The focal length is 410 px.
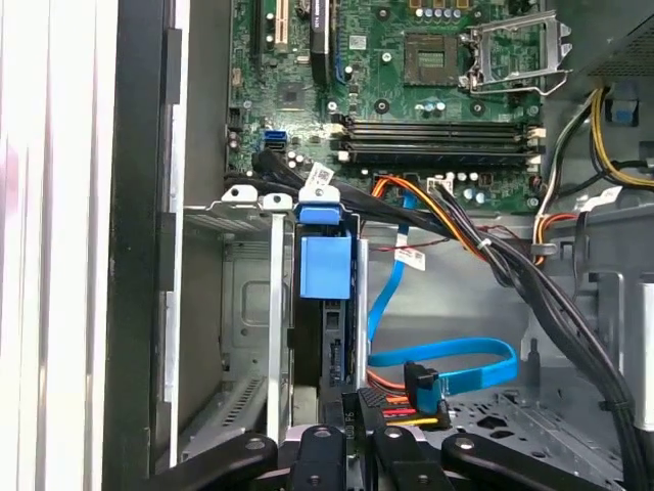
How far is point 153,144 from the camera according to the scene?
6.23 inches

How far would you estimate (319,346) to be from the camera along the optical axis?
17.6cm

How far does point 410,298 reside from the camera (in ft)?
1.080

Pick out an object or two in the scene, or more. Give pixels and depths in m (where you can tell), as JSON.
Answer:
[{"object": "disk", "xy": [328, 306], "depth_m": 0.177}, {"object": "loose blue cable", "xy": [474, 380]}]

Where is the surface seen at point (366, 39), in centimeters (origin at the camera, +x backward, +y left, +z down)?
(-31.7, -3.2, -16.7)

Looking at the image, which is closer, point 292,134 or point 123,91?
point 123,91

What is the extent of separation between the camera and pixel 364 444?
4.85 inches

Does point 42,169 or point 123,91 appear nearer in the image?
point 123,91

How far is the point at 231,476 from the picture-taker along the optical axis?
10.0 centimetres

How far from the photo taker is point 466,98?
0.314m

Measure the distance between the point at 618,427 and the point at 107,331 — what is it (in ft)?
0.769

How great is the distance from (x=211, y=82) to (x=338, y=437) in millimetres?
231

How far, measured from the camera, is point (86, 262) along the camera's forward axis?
0.334 meters

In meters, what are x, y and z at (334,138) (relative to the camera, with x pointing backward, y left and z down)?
(-0.312, -0.007, -0.087)

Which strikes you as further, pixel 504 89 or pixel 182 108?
pixel 504 89

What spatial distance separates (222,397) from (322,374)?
0.478 feet

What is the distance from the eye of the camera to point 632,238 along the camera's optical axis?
0.216 meters

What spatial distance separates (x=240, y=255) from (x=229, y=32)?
0.579 ft
